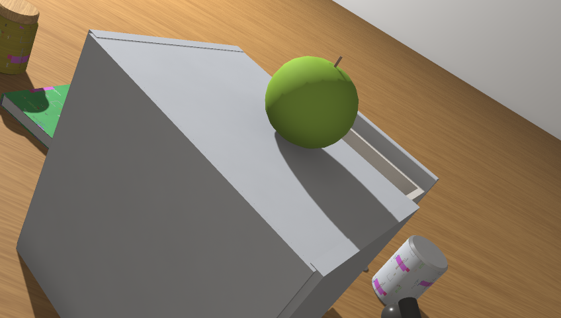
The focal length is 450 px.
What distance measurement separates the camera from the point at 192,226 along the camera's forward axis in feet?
1.07

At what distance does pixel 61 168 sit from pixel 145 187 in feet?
0.38

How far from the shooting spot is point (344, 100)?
0.36 m

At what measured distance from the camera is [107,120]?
366mm

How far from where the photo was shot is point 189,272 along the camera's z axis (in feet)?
1.10

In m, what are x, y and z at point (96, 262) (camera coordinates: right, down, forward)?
(-0.163, 0.091, 0.402)

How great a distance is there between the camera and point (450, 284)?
0.90 meters

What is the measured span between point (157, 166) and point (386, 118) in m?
1.32

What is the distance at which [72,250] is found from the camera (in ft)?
1.38

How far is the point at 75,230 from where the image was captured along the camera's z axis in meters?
0.41

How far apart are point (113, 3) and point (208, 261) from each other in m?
1.01

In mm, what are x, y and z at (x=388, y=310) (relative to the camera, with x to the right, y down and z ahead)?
(163, 228, 682)

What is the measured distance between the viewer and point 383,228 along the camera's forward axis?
1.180 ft

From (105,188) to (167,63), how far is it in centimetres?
12.0

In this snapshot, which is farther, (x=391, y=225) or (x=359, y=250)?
(x=391, y=225)

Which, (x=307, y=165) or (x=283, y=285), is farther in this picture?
(x=307, y=165)

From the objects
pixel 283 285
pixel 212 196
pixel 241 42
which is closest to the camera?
pixel 283 285

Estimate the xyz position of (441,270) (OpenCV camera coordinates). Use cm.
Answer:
(24.7, 17.1, 69.3)

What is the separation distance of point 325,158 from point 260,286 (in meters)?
0.15

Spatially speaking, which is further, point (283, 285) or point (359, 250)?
point (359, 250)

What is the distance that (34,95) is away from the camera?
664 millimetres

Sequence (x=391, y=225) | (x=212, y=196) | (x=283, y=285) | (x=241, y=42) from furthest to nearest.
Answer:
(x=241, y=42)
(x=391, y=225)
(x=212, y=196)
(x=283, y=285)

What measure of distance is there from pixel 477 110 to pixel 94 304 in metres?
2.65
